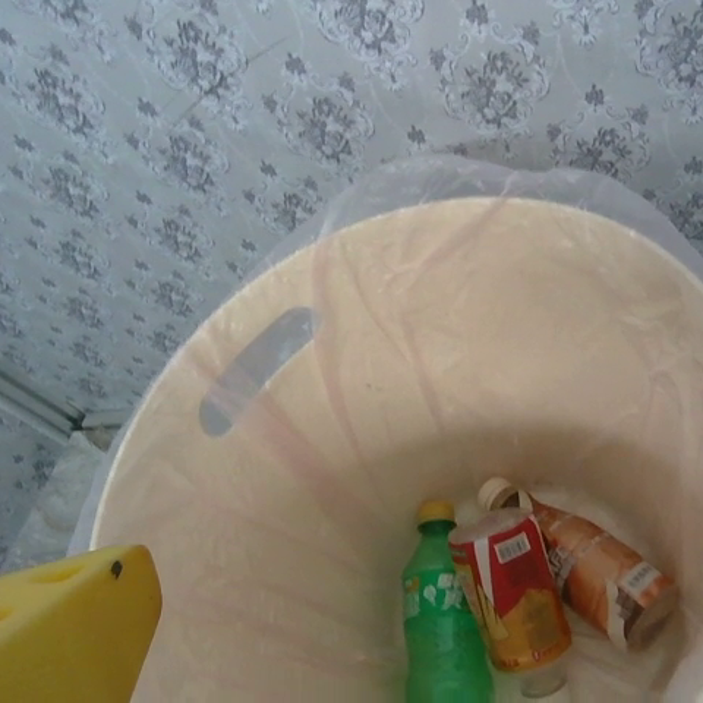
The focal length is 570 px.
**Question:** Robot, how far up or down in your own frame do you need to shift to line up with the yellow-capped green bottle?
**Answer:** Down: 28.6 cm

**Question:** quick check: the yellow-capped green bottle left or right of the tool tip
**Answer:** Right

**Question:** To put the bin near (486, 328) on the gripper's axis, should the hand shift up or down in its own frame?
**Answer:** Down

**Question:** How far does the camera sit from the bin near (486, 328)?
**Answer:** 35.0 cm

